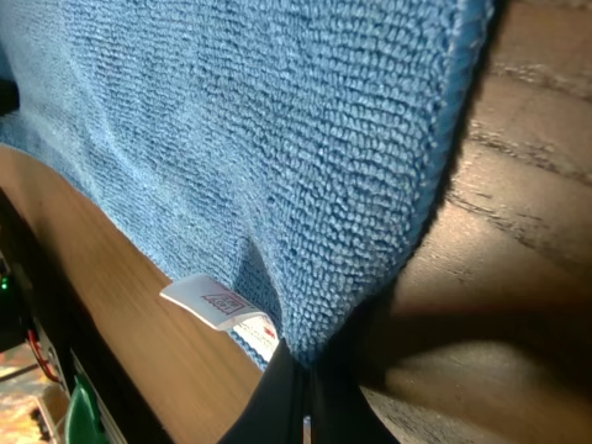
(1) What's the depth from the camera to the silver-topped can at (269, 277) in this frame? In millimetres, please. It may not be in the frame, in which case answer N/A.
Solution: N/A
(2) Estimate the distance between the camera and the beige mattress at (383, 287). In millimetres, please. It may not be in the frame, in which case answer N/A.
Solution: N/A
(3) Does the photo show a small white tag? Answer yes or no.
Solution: Yes.
